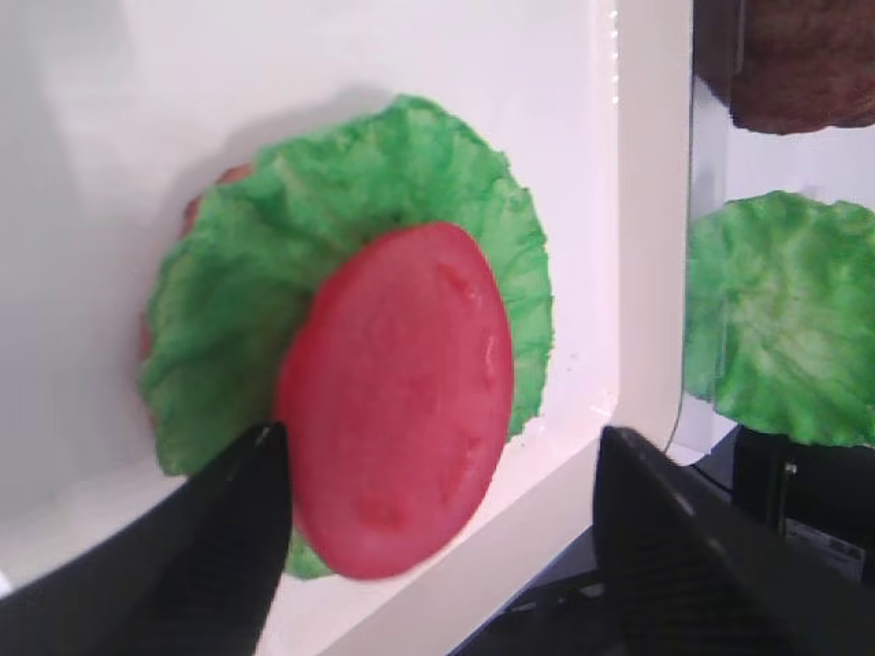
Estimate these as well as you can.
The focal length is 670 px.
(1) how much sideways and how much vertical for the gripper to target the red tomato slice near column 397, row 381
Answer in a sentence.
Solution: To aim the arm at the red tomato slice near column 397, row 381, jog it 0.9 cm to the left and 0.9 cm up.
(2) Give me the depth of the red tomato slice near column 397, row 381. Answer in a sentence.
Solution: The red tomato slice near column 397, row 381 lies at roughly 12.8 cm from the camera.
